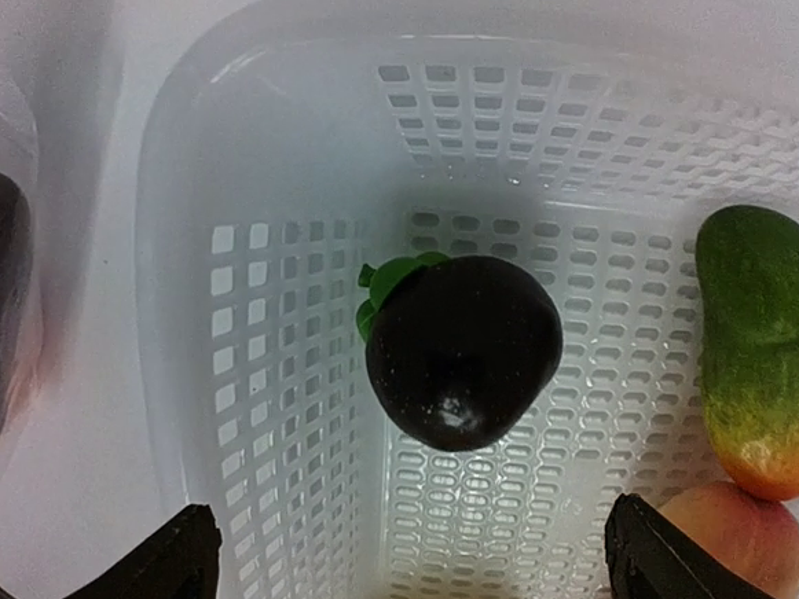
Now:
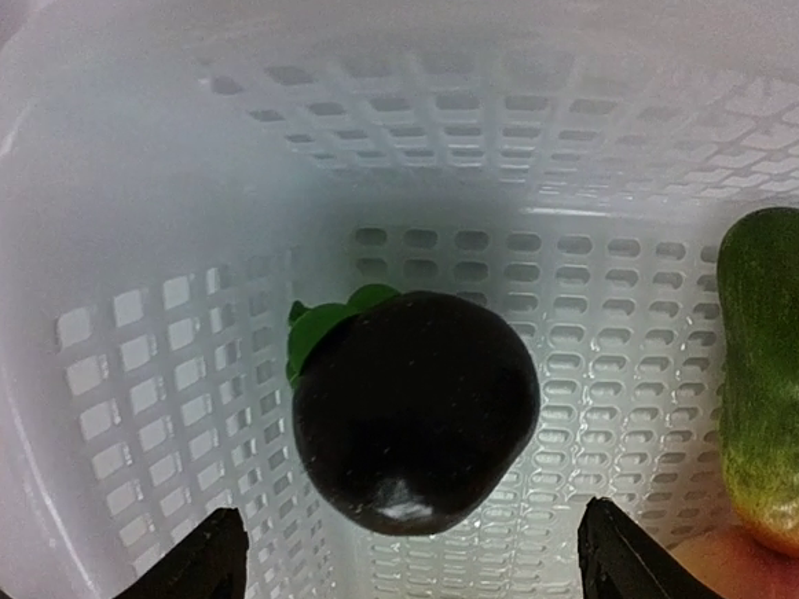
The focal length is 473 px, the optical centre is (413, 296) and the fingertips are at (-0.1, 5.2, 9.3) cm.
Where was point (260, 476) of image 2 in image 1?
[321, 409]
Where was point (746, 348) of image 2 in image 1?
[718, 307]
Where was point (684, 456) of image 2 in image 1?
[672, 419]
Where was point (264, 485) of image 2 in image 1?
[322, 417]
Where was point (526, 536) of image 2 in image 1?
[536, 492]
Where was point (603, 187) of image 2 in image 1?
[610, 185]
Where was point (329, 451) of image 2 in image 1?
[404, 366]
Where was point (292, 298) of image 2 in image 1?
[361, 261]
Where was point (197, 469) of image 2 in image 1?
[281, 388]
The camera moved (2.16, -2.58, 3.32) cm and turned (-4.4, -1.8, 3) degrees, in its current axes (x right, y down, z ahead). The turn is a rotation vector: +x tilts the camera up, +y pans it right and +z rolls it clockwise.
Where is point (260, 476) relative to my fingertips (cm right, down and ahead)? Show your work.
Match in image 1: (321, 409)
Lens distortion: too large to triangulate
Depth ~ 13.4 cm
Right of the camera ~ -4.7 cm
Down from the camera ~ 5.6 cm
From the fingertips = (right, down, depth) - fingertips = (-4.7, 5.6, 13.4) - (-0.1, 5.2, 9.3) = (-4.6, 0.4, 4.1) cm
Would the fingertips close on that exact spot? no
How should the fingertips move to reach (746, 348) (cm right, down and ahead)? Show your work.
Match in image 1: (718, 307)
Lens distortion: too large to triangulate
Depth ~ 10.1 cm
Right of the camera ~ 8.6 cm
Down from the camera ~ 1.3 cm
From the fingertips = (right, down, depth) - fingertips = (8.6, 1.3, 10.1) - (-0.1, 5.2, 9.3) = (8.7, -3.9, 0.8) cm
Would the fingertips close on that exact spot? no
